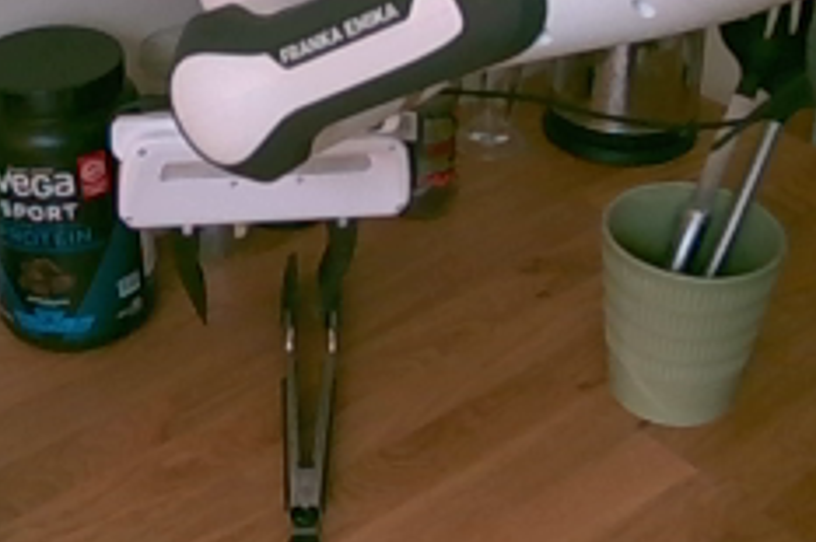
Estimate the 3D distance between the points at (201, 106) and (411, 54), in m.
0.142
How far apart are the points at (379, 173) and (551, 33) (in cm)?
33.8
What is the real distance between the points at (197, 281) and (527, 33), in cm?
43.7
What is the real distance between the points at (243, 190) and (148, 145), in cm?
7.4
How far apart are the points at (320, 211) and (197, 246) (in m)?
0.090
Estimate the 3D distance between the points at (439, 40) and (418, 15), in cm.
1.5
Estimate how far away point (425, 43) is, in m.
0.645
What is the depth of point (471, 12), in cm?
62.2
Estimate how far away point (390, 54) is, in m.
0.660
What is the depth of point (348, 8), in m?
0.667
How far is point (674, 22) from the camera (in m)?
0.612
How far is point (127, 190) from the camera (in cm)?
93.3
